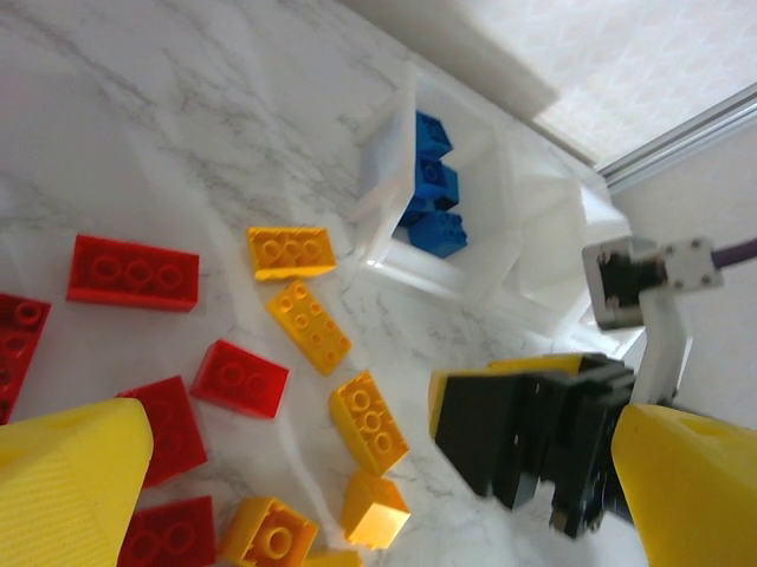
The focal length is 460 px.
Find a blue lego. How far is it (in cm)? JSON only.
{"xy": [440, 235], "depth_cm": 40.1}
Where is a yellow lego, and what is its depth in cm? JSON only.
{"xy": [298, 312], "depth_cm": 32.0}
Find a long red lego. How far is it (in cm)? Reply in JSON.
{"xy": [114, 272], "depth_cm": 24.8}
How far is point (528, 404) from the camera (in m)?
0.197
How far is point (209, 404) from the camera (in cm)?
27.1
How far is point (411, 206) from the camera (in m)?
0.402
